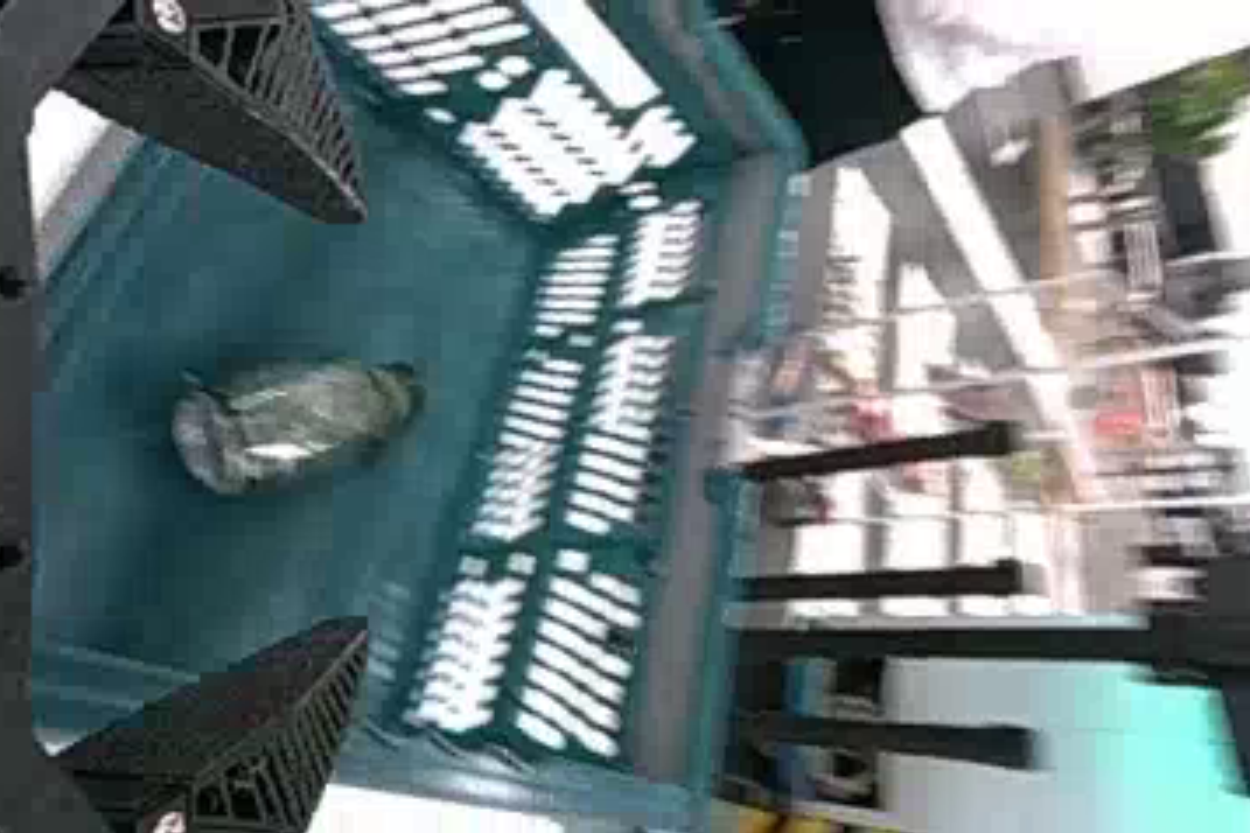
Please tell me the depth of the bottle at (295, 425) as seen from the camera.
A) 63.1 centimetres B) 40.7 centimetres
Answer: B
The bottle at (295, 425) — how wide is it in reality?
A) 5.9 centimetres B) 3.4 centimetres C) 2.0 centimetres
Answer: A
